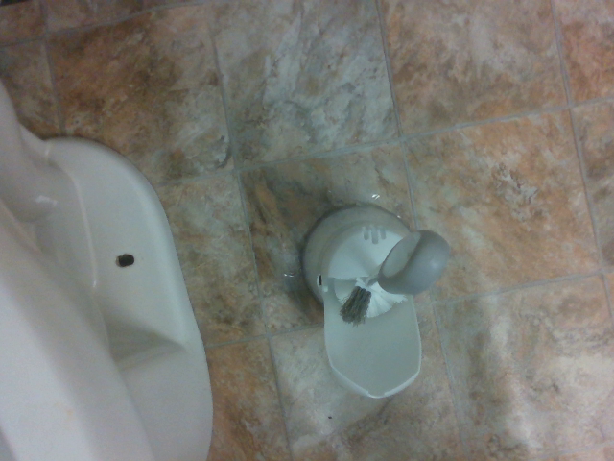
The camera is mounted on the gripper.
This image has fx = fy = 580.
* **the spot at pixel x=352, y=94 depth estimate:** 26.7 inches.
* **the spot at pixel x=200, y=142 range from camera:** 26.9 inches.
* **lens-to-spot at pixel x=584, y=180 distance:** 26.4 inches.
